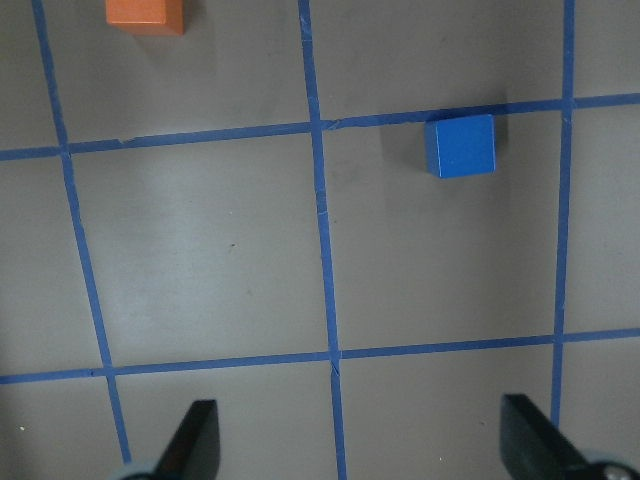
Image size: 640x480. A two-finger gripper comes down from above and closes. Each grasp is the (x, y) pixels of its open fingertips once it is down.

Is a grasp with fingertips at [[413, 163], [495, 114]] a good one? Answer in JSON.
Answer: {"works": true}

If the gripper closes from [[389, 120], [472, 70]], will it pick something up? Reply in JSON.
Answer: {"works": false, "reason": "misses"}

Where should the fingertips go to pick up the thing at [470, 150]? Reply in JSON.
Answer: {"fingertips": [[420, 179], [492, 108]]}

